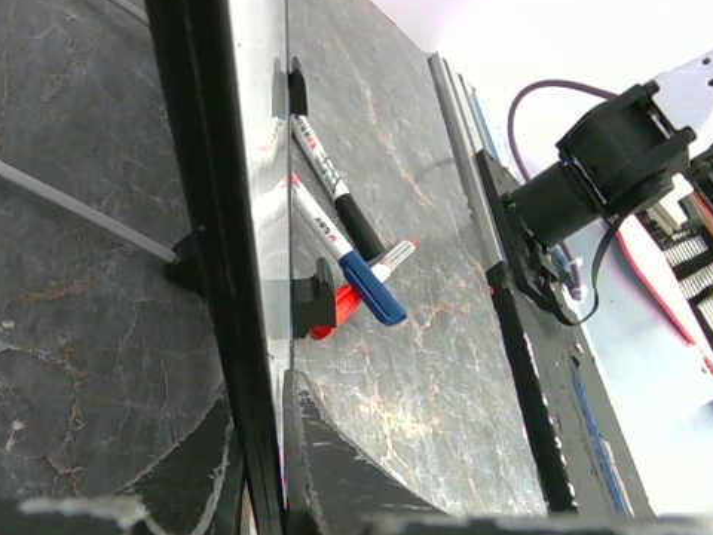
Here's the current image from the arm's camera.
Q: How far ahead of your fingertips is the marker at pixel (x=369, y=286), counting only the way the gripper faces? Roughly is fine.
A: Estimated 12 centimeters.
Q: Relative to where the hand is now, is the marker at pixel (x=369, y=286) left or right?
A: Right.
